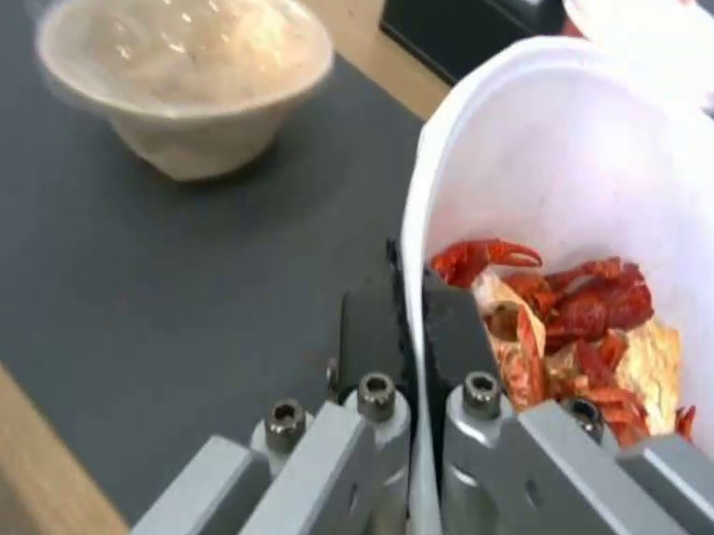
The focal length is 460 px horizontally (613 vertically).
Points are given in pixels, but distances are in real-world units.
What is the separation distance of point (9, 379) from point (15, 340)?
0.019 m

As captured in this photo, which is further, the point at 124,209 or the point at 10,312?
the point at 124,209

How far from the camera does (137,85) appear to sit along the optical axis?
1.087ft

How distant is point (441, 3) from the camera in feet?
1.752

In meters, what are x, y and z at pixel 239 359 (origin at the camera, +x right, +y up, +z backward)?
(-0.071, -0.042, -0.273)

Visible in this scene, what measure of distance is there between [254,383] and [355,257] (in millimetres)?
114

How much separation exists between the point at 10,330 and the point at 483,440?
26.5 centimetres

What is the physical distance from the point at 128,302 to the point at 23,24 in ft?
0.821

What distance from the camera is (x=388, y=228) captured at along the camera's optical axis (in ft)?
1.233

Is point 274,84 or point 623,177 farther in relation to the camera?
point 274,84

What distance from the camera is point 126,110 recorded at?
10.20 inches

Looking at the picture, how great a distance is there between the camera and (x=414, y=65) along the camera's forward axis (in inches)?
22.18

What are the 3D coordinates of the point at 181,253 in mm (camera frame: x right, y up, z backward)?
(-117, 7, -304)

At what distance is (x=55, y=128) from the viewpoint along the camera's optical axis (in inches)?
13.14

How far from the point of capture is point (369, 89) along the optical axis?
49.5cm

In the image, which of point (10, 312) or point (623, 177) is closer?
point (623, 177)

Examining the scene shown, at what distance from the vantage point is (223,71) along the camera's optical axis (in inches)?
15.21
